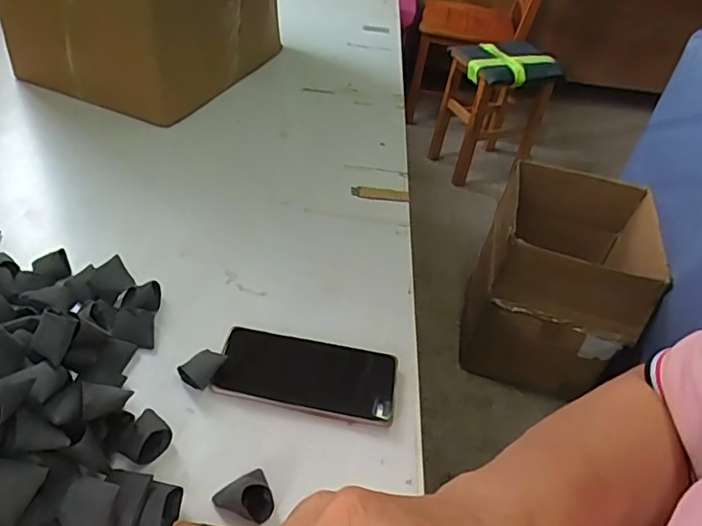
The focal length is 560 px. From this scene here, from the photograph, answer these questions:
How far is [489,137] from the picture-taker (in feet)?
6.43

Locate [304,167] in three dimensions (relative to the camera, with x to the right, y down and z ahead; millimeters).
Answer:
(-66, -134, 779)

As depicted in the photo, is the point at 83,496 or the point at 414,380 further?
the point at 414,380

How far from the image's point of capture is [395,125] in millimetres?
865

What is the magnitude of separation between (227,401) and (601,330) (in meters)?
1.06

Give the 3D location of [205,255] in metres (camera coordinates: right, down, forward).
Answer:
(-0.163, -0.008, 0.618)

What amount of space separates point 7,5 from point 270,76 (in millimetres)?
394

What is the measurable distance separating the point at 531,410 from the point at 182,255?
1.08m

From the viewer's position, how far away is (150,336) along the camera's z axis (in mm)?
518

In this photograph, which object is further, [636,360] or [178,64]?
[636,360]

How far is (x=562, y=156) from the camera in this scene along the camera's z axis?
2.37 metres

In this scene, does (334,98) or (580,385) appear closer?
(334,98)

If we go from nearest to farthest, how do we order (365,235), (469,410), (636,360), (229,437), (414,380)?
(229,437), (414,380), (365,235), (636,360), (469,410)

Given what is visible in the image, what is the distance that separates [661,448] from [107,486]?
0.34m

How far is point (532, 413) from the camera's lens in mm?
1418

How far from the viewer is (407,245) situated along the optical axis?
2.225 ft

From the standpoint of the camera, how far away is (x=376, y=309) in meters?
0.57

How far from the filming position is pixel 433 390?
1467 millimetres

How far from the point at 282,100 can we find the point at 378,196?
0.873 feet

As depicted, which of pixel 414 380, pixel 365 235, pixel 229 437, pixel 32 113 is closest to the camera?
pixel 229 437

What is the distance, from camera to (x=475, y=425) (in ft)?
4.62

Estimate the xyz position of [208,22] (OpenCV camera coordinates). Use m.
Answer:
(-0.227, -0.382, 0.876)

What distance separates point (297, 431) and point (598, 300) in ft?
3.20
